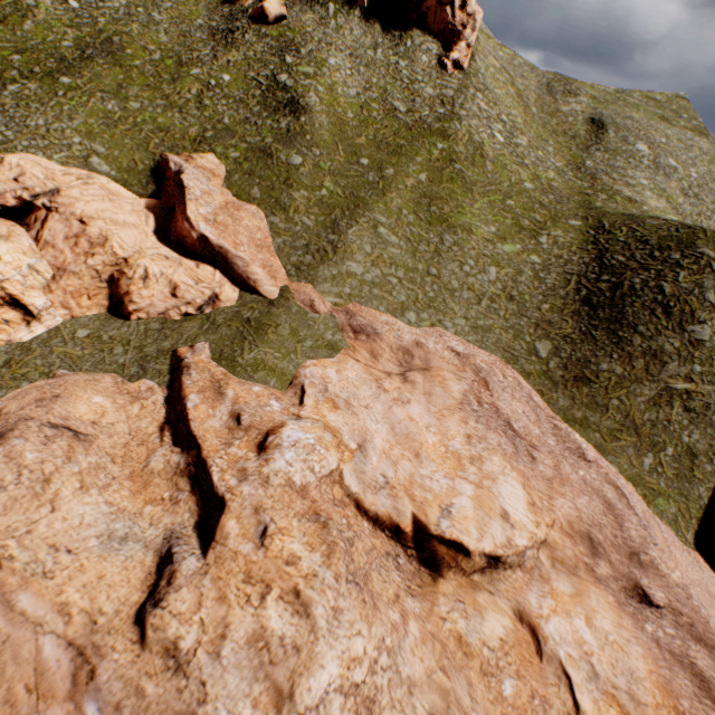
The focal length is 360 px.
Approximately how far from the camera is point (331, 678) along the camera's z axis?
1145cm

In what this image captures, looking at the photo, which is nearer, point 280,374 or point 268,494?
point 268,494

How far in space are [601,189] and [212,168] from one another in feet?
135

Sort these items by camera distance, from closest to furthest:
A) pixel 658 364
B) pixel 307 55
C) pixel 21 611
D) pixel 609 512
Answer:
1. pixel 21 611
2. pixel 609 512
3. pixel 658 364
4. pixel 307 55

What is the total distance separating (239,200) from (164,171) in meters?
6.74

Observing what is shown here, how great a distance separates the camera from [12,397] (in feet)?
57.5

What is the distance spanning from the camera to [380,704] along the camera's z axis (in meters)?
12.1

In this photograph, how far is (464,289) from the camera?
94.0ft

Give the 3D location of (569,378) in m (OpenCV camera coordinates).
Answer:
(15.26, 1.49, 25.77)

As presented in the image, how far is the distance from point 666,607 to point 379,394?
16.8 meters

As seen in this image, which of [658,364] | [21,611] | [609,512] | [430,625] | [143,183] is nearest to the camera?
[21,611]

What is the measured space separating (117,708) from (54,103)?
44.3m

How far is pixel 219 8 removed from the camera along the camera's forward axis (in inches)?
1737

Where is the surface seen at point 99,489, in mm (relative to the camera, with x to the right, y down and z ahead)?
(-10923, 5615, 15164)

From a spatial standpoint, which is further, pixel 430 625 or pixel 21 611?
pixel 430 625

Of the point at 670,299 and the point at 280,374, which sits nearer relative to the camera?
the point at 280,374

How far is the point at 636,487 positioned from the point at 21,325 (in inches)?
1582

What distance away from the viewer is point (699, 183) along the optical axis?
4825 cm

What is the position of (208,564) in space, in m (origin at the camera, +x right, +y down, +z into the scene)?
(-5.53, 7.69, 13.26)

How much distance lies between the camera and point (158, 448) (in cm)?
1761

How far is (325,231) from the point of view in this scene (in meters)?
29.1

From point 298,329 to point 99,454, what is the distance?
41.0 feet

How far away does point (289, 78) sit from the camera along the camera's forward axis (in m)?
37.9
